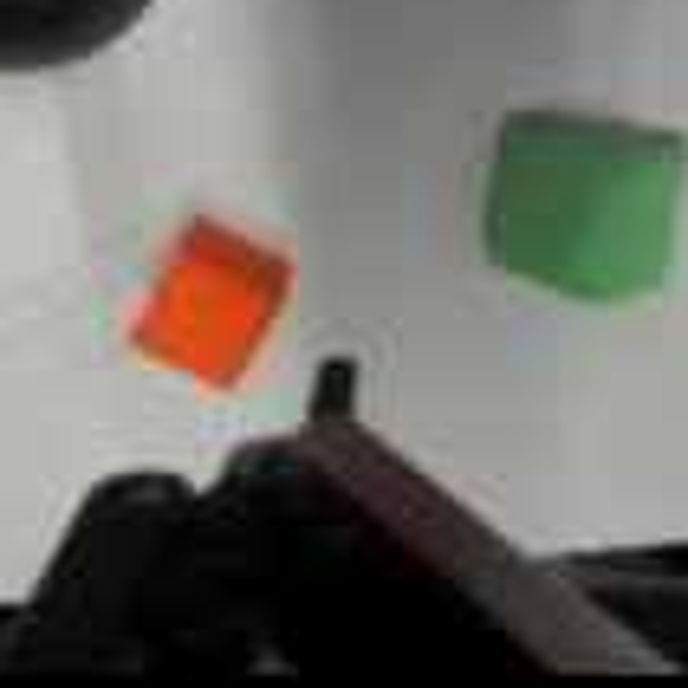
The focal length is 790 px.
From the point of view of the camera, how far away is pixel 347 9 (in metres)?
0.363

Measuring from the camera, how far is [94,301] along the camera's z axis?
0.426m

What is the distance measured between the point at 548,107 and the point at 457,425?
0.187 metres

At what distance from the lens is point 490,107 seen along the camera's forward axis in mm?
381

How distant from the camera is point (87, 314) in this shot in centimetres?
42.9

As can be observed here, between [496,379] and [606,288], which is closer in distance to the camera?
[606,288]

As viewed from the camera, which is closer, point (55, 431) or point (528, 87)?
point (528, 87)

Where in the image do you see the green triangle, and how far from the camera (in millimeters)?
(587, 197), 358 millimeters

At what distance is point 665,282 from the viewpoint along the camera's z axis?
42.0 centimetres

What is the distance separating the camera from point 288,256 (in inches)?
16.35

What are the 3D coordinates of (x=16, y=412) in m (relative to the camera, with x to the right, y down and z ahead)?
(-0.180, 0.037, 0.455)

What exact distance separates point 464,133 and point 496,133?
17mm

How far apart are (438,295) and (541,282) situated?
0.062 meters

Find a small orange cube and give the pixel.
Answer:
(210, 301)

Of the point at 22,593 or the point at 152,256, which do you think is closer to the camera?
the point at 152,256

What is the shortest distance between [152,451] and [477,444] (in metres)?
0.187

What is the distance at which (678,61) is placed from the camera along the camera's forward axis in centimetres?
37.0

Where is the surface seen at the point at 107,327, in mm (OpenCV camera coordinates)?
(-126, -10, 433)

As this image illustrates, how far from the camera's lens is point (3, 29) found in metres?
0.333
